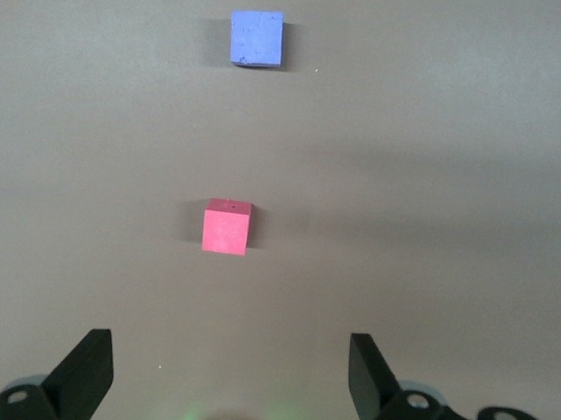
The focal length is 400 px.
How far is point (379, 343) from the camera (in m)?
0.648
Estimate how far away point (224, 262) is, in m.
0.619
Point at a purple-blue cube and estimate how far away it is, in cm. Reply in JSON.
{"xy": [257, 30], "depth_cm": 47.5}
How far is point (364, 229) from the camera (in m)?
0.598
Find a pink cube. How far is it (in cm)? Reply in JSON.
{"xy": [226, 217], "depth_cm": 54.0}
